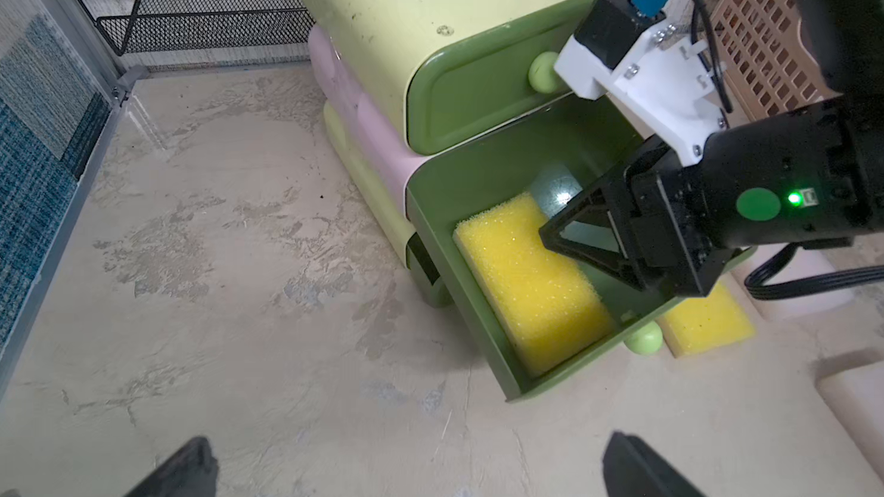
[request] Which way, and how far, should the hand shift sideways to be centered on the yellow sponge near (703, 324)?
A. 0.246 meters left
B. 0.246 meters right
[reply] B.
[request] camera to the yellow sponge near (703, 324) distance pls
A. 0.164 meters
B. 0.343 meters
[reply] B.
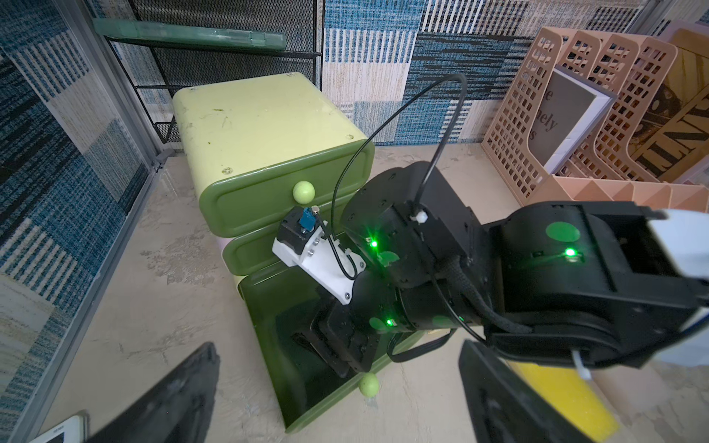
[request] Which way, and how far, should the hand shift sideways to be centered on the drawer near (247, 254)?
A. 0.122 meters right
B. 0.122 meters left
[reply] B.
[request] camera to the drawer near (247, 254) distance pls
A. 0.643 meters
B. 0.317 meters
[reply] B.
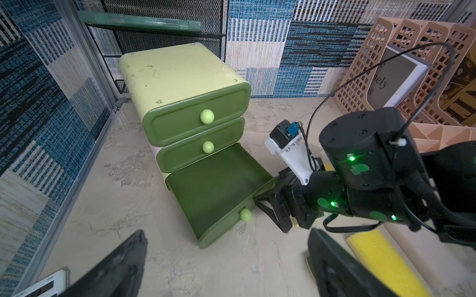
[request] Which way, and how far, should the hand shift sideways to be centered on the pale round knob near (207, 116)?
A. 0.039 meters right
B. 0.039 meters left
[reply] B.
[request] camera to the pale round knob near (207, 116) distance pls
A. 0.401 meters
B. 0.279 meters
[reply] B.
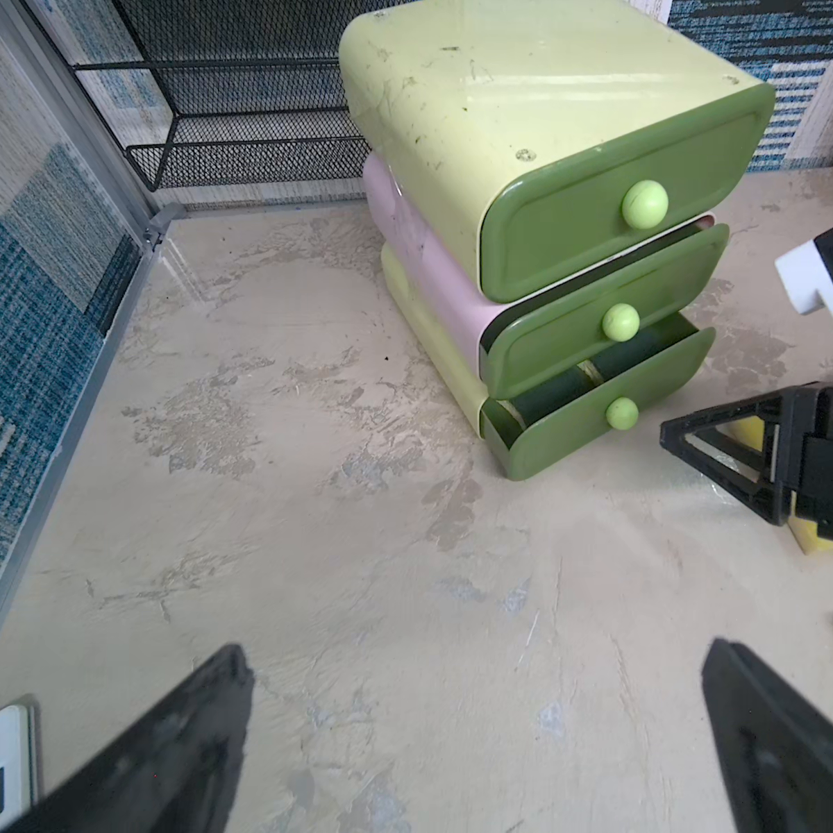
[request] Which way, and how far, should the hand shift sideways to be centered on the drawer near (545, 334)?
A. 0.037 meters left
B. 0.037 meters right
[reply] B.
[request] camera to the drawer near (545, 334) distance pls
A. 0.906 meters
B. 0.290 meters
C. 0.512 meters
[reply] B.
